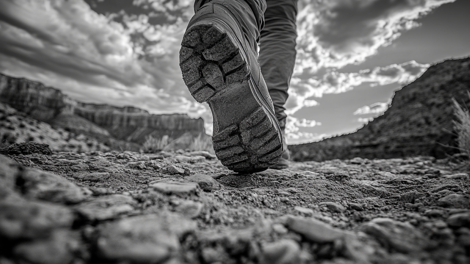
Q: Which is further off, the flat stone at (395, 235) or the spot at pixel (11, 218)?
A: flat stone at (395, 235)
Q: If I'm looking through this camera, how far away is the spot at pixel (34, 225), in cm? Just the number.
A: 24.6
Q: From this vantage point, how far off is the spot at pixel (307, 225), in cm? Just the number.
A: 32.3
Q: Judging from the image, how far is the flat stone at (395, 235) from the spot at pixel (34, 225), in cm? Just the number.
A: 39.1
